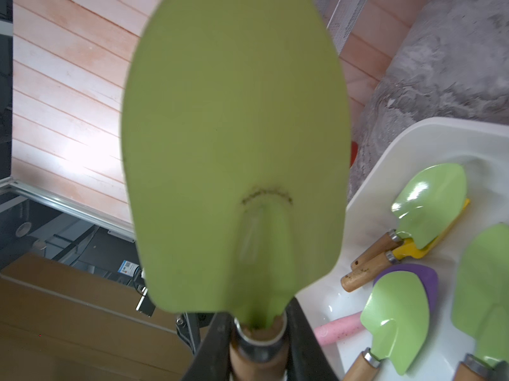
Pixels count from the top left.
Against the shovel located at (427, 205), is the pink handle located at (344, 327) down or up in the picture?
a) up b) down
b

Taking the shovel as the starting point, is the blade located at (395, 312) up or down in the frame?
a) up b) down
b

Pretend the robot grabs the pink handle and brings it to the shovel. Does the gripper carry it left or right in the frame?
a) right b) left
a

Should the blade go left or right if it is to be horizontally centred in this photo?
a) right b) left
b

